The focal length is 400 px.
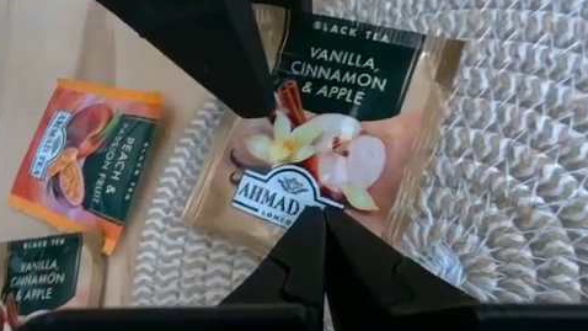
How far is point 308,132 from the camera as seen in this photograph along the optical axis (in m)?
0.11

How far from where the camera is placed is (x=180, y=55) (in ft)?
0.31

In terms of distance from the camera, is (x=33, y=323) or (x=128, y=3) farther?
(x=128, y=3)

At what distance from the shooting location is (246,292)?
6.2 cm

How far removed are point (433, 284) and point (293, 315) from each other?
0.04 m

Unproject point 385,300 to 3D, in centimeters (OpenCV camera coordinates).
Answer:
(1.4, 2.0, 6.0)

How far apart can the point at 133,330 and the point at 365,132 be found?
0.09 meters

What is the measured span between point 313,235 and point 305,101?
0.05m

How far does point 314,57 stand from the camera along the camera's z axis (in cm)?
12.0

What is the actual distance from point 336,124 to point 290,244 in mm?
44

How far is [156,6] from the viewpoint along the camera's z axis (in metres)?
0.08

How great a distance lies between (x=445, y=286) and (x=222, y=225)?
7.0 centimetres

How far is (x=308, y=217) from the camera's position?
9.7cm

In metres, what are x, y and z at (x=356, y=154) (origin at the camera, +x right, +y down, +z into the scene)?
(0.017, -0.003, 0.109)

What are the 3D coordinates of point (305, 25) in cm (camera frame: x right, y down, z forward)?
(0.4, -4.5, 12.6)

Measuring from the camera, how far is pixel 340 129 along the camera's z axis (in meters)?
0.11

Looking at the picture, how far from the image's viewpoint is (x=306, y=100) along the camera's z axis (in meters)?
0.12

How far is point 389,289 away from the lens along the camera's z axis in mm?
63

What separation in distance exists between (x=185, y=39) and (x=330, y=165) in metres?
0.05
